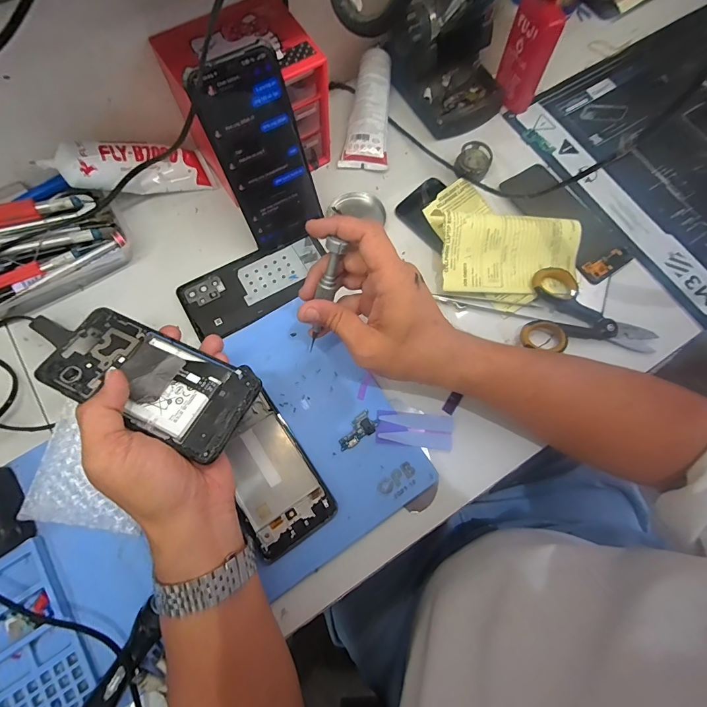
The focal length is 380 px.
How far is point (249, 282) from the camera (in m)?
0.398
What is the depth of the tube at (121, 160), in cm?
38.6
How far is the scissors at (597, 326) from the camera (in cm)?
38.7
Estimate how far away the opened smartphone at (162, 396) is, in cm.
29.0
